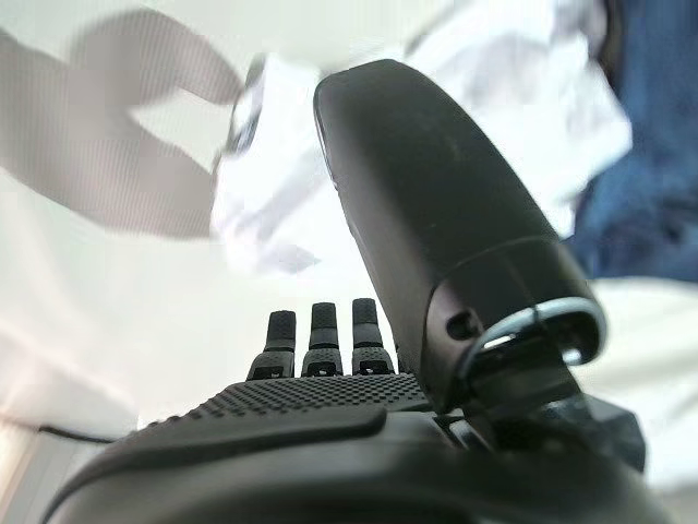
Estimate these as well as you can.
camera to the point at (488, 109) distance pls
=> 21.5 cm
